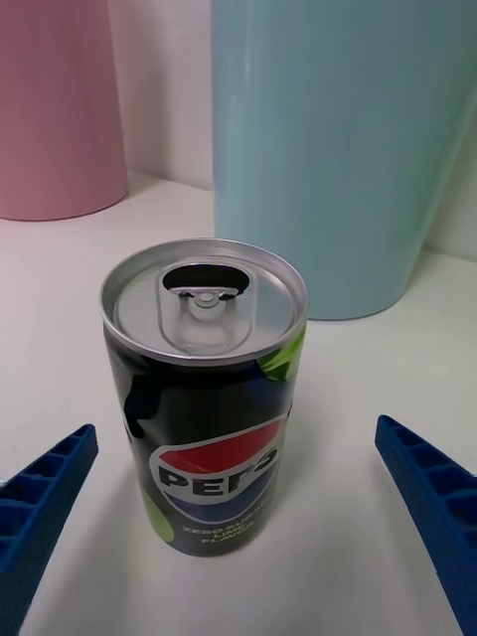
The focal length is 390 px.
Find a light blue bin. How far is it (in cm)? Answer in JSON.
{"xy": [342, 144], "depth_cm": 18.8}
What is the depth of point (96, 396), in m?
0.200
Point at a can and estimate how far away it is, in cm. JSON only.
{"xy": [204, 363], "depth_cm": 8.0}
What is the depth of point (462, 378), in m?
0.219
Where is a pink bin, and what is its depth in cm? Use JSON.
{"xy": [62, 135], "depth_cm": 32.0}
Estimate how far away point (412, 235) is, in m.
0.234
